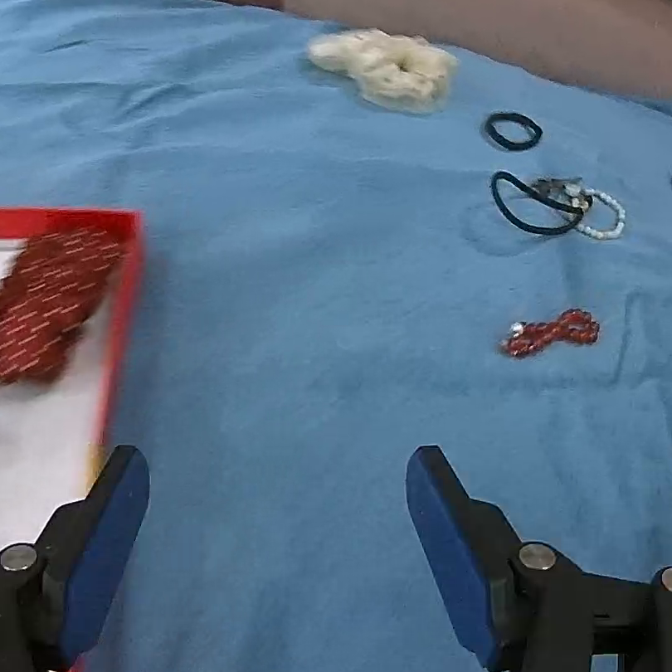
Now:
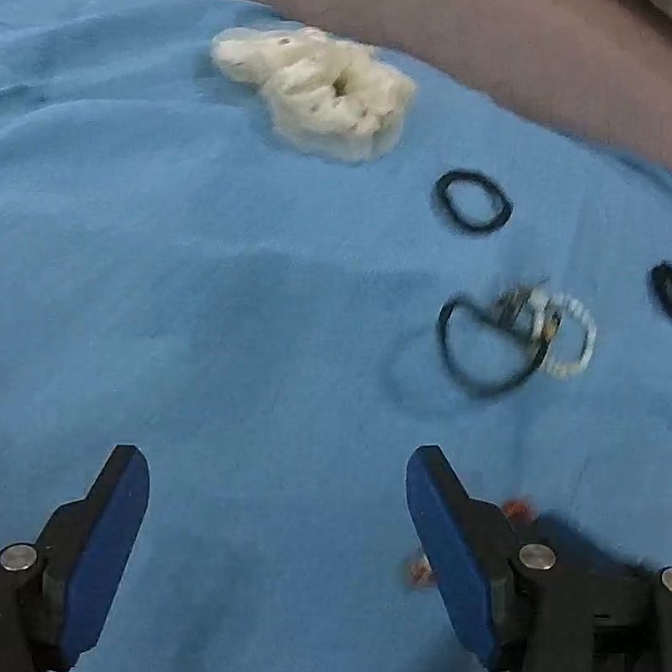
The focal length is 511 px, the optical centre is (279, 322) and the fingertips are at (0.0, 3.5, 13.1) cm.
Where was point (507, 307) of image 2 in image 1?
[544, 187]
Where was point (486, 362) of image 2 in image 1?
[536, 217]
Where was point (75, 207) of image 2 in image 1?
[237, 146]
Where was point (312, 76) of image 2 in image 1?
[381, 58]
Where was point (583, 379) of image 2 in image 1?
[620, 241]
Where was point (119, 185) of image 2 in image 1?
[264, 133]
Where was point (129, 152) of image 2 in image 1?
[266, 116]
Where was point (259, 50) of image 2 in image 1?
[340, 45]
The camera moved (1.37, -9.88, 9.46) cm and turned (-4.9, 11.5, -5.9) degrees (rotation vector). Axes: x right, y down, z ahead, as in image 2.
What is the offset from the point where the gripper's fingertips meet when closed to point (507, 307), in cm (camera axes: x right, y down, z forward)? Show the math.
In image 1: (544, 187)
Lens distortion: too large to triangulate
Depth by eye ~ 24.9 cm
Right of the camera ~ 11.9 cm
Down from the camera ~ -0.8 cm
Offset = (right, down, depth) - fingertips = (11.9, -0.8, 24.9) - (0.0, 3.5, 13.1) = (11.9, -4.3, 11.8) cm
Between the fingers? no
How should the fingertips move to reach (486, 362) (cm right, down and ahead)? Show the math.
In image 1: (536, 217)
Lens distortion: noticeable, but triangulation still works here
Corrected for the turn = (536, 217) rotated by (4.9, -11.5, 5.9) degrees = (432, 201)
Parallax in y = 201 - 362 = -161 px
Pixels from centre = 201 - 322 = -121 px
Depth = (focal length * move down - pixels from centre * move ahead) / parallax = (511 * (-9.88) - (-121) * 9.46) / (-161) = (-5048.68 - (-1144.66)) / (-161) = -3904.02 / (-161) = 24.2 cm
Right of the camera ~ 10.5 cm
Down from the camera ~ 2.0 cm
Offset = (right, down, depth) - fingertips = (10.5, 2.0, 24.2) - (0.0, 3.5, 13.1) = (10.5, -1.5, 11.1) cm
Between the fingers? no
